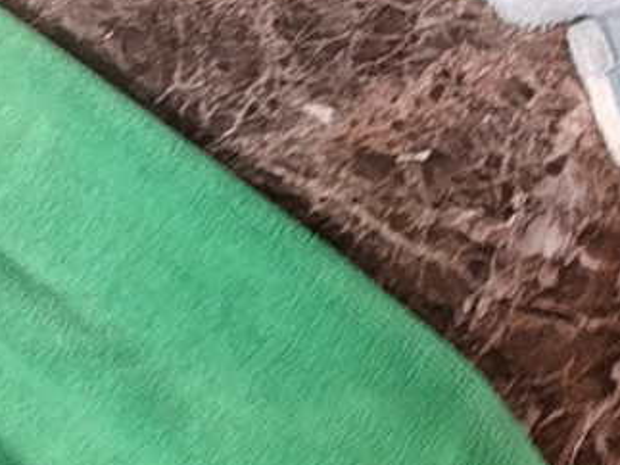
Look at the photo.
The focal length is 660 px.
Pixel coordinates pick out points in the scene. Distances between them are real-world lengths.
<question>What is the direct line distance between pixel [258, 352] and pixel [141, 56]?</question>
<answer>10.0 cm</answer>
<question>How far apart are pixel [129, 223] and pixel [576, 81] in real space, point to point?</question>
<answer>13.1 cm</answer>
<question>From where this photo was taken, how far away is pixel [471, 170]?</question>
<answer>16.7 cm</answer>
